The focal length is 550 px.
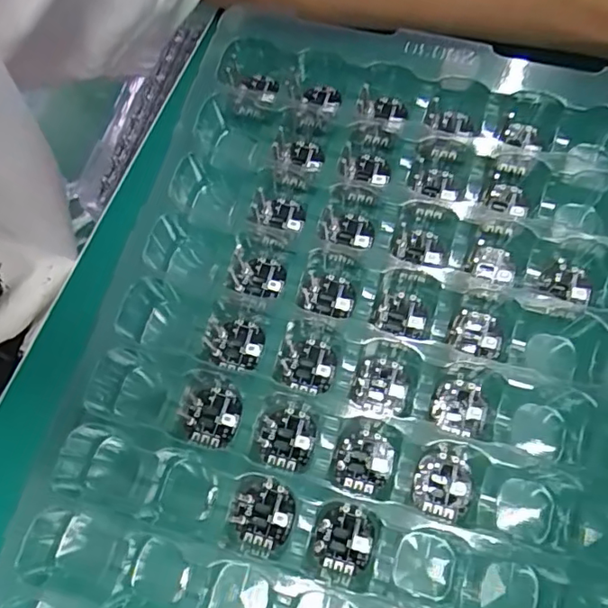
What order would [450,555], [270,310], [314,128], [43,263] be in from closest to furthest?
[450,555]
[270,310]
[314,128]
[43,263]

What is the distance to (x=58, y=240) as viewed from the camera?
319 mm

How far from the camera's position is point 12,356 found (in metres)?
0.352

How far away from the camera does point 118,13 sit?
26.3 cm

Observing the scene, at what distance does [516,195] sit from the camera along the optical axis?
0.829 feet

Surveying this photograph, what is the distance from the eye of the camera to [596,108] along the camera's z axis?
0.796 ft

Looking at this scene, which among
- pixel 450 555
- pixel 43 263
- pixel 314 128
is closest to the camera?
pixel 450 555

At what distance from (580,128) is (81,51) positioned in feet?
0.810

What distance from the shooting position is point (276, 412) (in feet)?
0.744

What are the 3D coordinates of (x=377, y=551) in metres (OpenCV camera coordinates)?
(0.028, 0.095, 0.211)

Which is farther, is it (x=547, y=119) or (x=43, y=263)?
(x=43, y=263)

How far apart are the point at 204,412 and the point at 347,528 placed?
74 millimetres

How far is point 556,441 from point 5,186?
280 millimetres

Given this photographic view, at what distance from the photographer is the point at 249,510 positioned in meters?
0.215

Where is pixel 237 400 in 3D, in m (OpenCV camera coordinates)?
(-0.028, 0.040, 0.230)

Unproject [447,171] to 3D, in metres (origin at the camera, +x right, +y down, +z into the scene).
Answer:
(0.066, -0.061, 0.259)

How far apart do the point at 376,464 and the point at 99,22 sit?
242mm

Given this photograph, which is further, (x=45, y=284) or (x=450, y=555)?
(x=45, y=284)

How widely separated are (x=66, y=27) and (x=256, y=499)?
246 mm

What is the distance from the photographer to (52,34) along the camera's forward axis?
0.944ft

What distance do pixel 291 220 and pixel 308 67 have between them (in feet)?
0.260

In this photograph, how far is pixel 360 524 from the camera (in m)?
0.213

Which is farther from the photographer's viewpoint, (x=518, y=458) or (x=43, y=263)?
(x=43, y=263)
